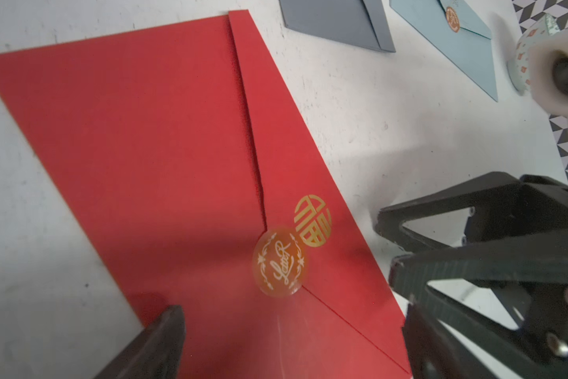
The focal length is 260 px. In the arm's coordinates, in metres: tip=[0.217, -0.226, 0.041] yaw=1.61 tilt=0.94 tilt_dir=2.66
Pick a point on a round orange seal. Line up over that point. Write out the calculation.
Round orange seal: pixel (280, 270)
Spot straight below the gripper: (246, 300)
Offset right in the image ≈ 0.018 m
Offset up in the image ≈ 0.010 m
Image right, in the arm's axes = (cos(yaw), sin(yaw)) = (cos(1.61), sin(1.61)) = (-0.039, 0.999)
Image up, in the arm's axes = (-sin(yaw), cos(yaw)) = (-0.999, -0.039)
Move = offset right × image right + offset up × image up = 0.018 × (-0.039, 0.999) + 0.010 × (-0.999, -0.039) = (-0.011, 0.018) m
New position = tip + move = (0.217, -0.226) + (-0.011, 0.018) = (0.206, -0.208) m
Distance to move = √((-0.011)² + 0.018²) = 0.021 m
Lined up to begin with (within 0.02 m)? 0.021 ≥ 0.02, so no
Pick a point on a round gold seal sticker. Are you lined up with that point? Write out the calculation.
Round gold seal sticker: pixel (451, 15)
Spot straight below the gripper: (246, 300)
Offset right in the image ≈ 0.249 m
Offset up in the image ≈ 0.269 m
Image right, in the arm's axes = (cos(yaw), sin(yaw)) = (cos(1.61), sin(1.61)) = (-0.039, 0.999)
Image up, in the arm's axes = (-sin(yaw), cos(yaw)) = (-0.999, -0.039)
Move = offset right × image right + offset up × image up = 0.249 × (-0.039, 0.999) + 0.269 × (-0.999, -0.039) = (-0.278, 0.238) m
New position = tip + move = (0.217, -0.226) + (-0.278, 0.238) = (-0.061, 0.012) m
Distance to move = √((-0.278)² + 0.238²) = 0.366 m
Lined up (within 0.02 m)? 0.366 ≥ 0.02, so no
